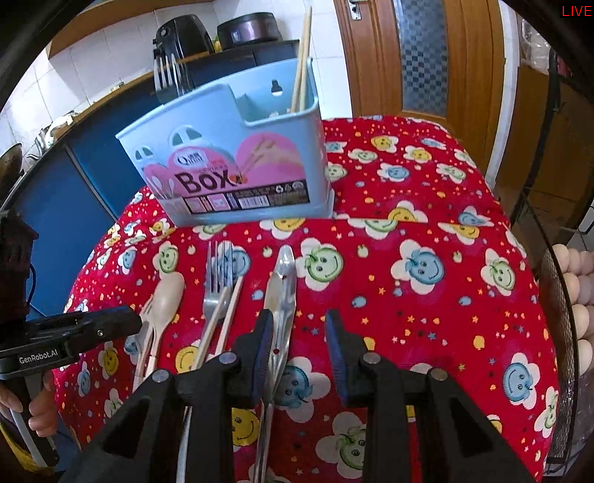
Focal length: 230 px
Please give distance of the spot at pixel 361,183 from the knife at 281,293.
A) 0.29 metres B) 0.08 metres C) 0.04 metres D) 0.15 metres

D) 0.15 metres

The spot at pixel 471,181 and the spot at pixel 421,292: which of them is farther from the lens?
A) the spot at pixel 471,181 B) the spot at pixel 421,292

A) the spot at pixel 471,181

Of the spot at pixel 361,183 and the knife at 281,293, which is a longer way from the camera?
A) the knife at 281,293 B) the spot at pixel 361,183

B) the spot at pixel 361,183

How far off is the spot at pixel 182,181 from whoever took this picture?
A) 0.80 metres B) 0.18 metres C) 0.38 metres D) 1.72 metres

B) 0.18 metres

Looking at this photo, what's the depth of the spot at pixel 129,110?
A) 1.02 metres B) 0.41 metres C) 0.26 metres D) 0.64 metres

B) 0.41 metres

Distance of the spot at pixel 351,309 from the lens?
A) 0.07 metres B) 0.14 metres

B) 0.14 metres

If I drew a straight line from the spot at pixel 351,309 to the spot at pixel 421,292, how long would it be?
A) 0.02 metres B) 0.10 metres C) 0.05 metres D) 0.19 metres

C) 0.05 metres

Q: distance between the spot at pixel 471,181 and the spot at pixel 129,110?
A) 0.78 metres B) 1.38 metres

A) 0.78 metres

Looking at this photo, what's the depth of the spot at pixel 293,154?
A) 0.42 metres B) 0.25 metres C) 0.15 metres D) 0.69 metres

C) 0.15 metres

